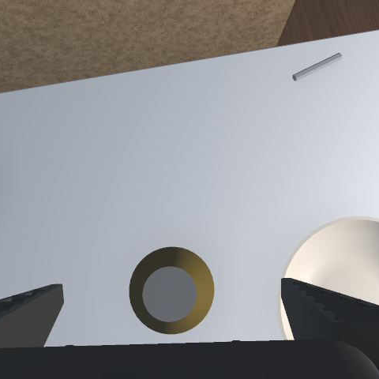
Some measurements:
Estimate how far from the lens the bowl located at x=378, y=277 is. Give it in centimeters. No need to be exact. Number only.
35
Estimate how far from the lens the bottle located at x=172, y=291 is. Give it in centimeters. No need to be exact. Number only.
22
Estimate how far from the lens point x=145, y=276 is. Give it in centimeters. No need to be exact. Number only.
24
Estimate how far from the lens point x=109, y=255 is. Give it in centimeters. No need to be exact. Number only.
36
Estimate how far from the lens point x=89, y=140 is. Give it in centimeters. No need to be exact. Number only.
38
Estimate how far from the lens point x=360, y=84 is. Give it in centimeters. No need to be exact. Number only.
39
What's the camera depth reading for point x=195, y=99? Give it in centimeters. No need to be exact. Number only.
39
